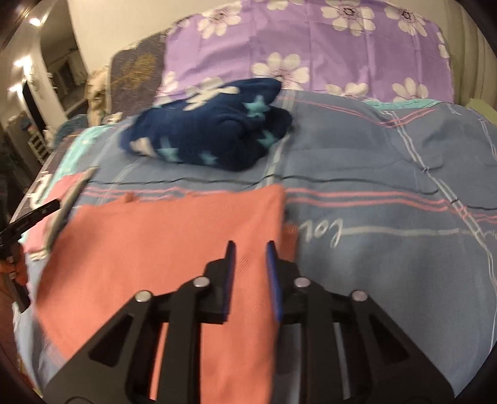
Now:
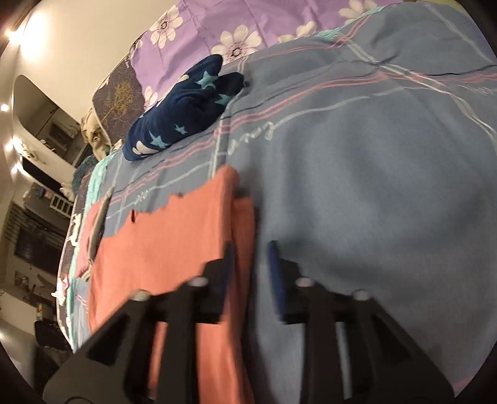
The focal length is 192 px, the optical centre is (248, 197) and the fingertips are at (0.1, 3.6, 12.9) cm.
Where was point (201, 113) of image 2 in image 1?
[243, 151]
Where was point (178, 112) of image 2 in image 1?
[220, 138]
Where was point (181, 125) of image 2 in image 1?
[216, 155]
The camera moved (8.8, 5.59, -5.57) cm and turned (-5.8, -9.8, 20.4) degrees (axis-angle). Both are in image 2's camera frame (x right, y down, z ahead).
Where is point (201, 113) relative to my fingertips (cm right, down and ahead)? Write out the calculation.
Same point in image 1: (243, 151)
Lens distortion: too large to triangulate
Estimated depth ≈ 29.6 cm
Right of the camera ≈ -8.1 cm
Down from the camera ≈ -14.2 cm
Offset = (right, down, depth) - fingertips = (-8.1, -14.2, 29.6) - (0.1, 3.6, 12.9) = (-8.2, -17.8, 16.7) cm
If I closed now, would that point be between the fingertips? no
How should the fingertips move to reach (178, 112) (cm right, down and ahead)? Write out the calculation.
Same point in image 1: (220, 138)
Lens distortion: too large to triangulate
Estimated depth ≈ 28.5 cm
Right of the camera ≈ -11.8 cm
Down from the camera ≈ -14.4 cm
Offset = (right, down, depth) - fingertips = (-11.8, -14.4, 28.5) - (0.1, 3.6, 12.9) = (-11.9, -18.0, 15.6) cm
If I closed now, would that point be between the fingertips? no
